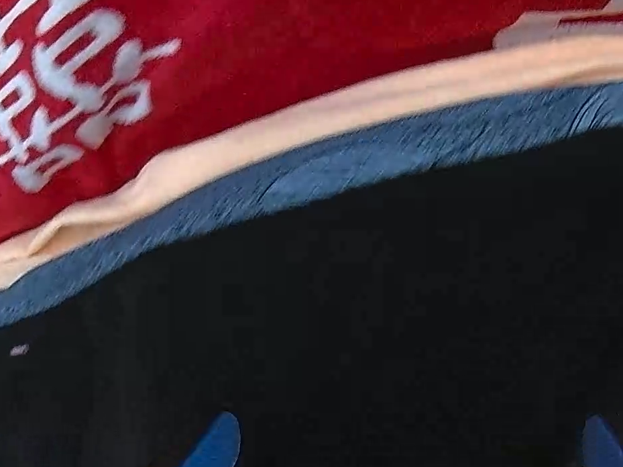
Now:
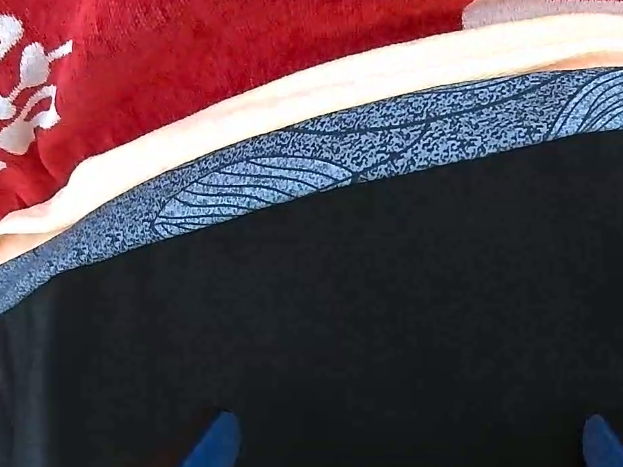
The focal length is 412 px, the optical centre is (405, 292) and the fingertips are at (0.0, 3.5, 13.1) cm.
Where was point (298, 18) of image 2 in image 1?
[373, 36]
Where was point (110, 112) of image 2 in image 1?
[196, 109]
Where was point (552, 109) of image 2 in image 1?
[570, 112]
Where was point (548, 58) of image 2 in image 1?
[563, 73]
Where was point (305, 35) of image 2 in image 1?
[376, 51]
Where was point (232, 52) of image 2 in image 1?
[316, 61]
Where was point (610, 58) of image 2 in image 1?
[610, 71]
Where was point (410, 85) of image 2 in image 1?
[455, 95]
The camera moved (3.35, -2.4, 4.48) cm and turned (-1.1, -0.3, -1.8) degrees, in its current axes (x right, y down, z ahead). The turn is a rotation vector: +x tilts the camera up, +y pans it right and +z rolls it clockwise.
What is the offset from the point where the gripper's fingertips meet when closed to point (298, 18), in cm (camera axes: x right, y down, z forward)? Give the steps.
Same point in image 1: (373, 36)
Lens distortion: too large to triangulate
Depth ~ 14.3 cm
Right of the camera ~ -4.6 cm
Down from the camera ~ -11.6 cm
Offset = (right, down, depth) - fingertips = (-4.6, -11.6, 14.3) - (0.0, 3.5, 13.1) = (-4.6, -15.1, 1.2) cm
Between the fingers? no
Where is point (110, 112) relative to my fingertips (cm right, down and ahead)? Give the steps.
Same point in image 1: (196, 109)
Lens distortion: too large to triangulate
Depth ~ 15.9 cm
Right of the camera ~ -15.3 cm
Down from the camera ~ -9.4 cm
Offset = (right, down, depth) - fingertips = (-15.3, -9.4, 15.9) - (0.0, 3.5, 13.1) = (-15.3, -12.9, 2.8) cm
Between the fingers? no
